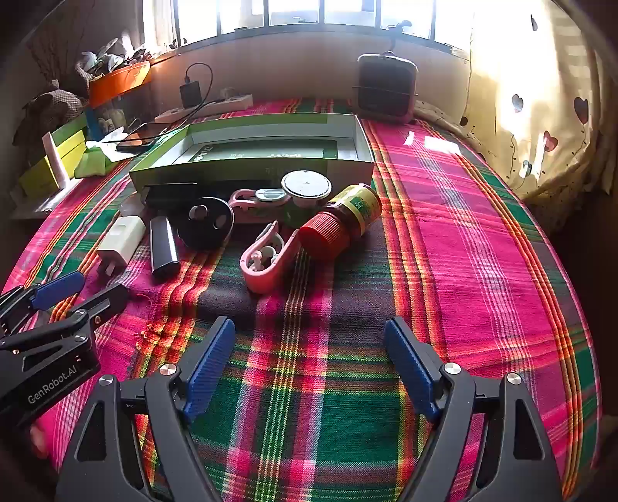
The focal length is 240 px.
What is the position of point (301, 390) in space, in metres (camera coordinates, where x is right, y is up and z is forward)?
(-0.003, -0.062, 0.100)

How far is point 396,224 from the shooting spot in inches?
6.95

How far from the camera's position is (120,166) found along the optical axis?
0.300 meters

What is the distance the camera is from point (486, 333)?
113 millimetres

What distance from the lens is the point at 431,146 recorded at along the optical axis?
1.000 feet

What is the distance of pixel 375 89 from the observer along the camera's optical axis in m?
0.333

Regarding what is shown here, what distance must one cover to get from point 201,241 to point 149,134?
0.392 meters

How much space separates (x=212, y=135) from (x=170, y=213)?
0.591 ft

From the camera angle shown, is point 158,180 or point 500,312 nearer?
point 500,312

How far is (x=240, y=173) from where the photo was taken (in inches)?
7.40

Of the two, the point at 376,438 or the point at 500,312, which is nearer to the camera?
the point at 376,438

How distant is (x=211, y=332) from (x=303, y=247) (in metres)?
0.086

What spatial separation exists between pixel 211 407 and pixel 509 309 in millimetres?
196

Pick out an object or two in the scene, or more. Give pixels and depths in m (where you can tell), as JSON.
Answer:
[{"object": "open green box", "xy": [247, 170], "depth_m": 0.185}, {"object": "red-capped bottle", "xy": [340, 222], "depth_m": 0.138}, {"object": "white charger plug", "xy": [119, 241], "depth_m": 0.143}, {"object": "curtain", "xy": [541, 115]}, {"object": "small heater", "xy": [386, 87], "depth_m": 0.324}, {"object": "silver-black lighter-like bar", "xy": [164, 245], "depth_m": 0.152}]

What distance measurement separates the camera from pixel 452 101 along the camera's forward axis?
0.431 m

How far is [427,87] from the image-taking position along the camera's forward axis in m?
0.432

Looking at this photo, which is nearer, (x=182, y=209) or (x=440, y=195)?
(x=182, y=209)

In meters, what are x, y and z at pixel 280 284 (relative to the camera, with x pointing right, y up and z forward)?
(-0.016, -0.015, 0.141)
